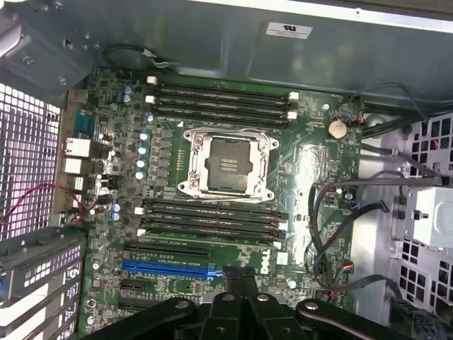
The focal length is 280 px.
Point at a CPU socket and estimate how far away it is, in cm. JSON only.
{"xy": [228, 163], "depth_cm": 30.2}
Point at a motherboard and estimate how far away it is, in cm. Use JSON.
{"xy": [208, 166], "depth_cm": 30.1}
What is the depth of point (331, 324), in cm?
9.1
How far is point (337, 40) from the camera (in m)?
0.200
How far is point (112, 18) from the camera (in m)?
0.202
